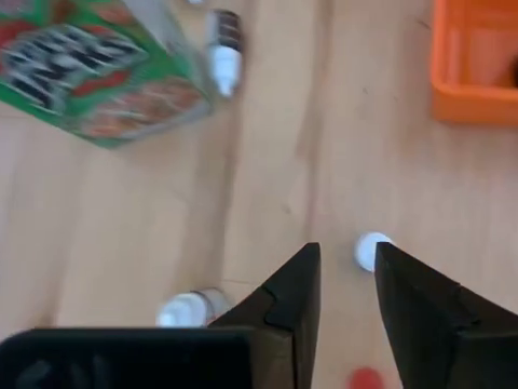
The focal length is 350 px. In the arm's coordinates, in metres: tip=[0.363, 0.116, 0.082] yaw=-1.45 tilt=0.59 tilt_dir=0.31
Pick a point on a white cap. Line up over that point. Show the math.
White cap: pixel (365, 249)
Going straight down, the gripper lands at: (352, 265)
Error right in the image: about 0.007 m
Error up in the image: about 0.006 m
Image right, in the arm's axes = (cos(yaw), sin(yaw)) = (cos(-1.45), sin(-1.45)) = (0.121, -0.993)
Image up, in the arm's axes = (-sin(yaw), cos(yaw)) = (0.993, 0.121)
Move = error right * image right + error up * image up = 0.007 * (0.121, -0.993) + 0.006 * (0.993, 0.121) = (0.007, -0.006) m
New position = tip + move = (0.363, 0.116) + (0.007, -0.006) = (0.370, 0.110) m
Distance to move = sqrt(0.007^2 + (-0.006)^2) = 0.009 m
Lined up already (within 0.02 m)? 0.009 < 0.02, so yes
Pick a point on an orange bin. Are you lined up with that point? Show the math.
Orange bin: pixel (485, 28)
Going straight down, the gripper lands at: (352, 265)
Error right in the image: about 0.082 m
Error up in the image: about 0.135 m
Image right, in the arm's axes = (cos(yaw), sin(yaw)) = (cos(-1.45), sin(-1.45)) = (0.121, -0.993)
Image up, in the arm's axes = (-sin(yaw), cos(yaw)) = (0.993, 0.121)
Move = error right * image right + error up * image up = 0.082 * (0.121, -0.993) + 0.135 * (0.993, 0.121) = (0.144, -0.065) m
New position = tip + move = (0.363, 0.116) + (0.144, -0.065) = (0.507, 0.051) m
Distance to move = sqrt(0.144^2 + (-0.065)^2) = 0.158 m
Lined up (within 0.02 m)? 0.158 >= 0.02, so no
